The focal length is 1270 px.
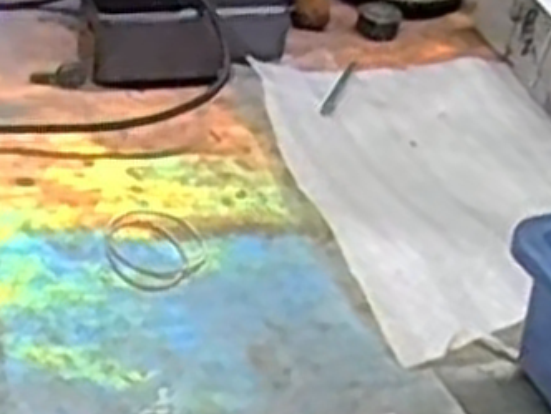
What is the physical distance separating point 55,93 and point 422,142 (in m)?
0.226

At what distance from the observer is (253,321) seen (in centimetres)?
62.9

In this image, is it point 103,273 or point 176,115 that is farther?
point 176,115

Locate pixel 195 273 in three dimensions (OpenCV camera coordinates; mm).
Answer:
(-41, 34, 650)

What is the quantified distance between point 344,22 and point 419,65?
0.220ft

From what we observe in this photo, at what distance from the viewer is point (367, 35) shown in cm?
87.9

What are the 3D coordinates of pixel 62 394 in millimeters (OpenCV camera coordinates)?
(-95, 83, 566)

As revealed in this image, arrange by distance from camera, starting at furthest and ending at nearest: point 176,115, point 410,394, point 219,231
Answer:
point 176,115 > point 219,231 > point 410,394

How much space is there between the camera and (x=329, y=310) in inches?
25.45

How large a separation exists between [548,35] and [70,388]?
0.411m

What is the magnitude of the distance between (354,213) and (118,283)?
135mm

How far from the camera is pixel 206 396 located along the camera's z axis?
1.914 feet

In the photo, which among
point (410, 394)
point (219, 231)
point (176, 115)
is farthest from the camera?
point (176, 115)

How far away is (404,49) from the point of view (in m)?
0.873

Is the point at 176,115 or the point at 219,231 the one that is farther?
the point at 176,115

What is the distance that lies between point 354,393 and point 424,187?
0.169m

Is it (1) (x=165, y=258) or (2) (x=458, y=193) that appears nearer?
(1) (x=165, y=258)

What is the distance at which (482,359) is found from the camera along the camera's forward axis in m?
0.631

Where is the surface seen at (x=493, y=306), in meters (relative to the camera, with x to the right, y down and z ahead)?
(0.109, 0.049, 0.647)

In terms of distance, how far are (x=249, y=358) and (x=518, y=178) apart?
0.239 metres

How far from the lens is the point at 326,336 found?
631 mm

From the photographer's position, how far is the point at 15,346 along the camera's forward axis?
0.582 m

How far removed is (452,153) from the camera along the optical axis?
2.558 feet
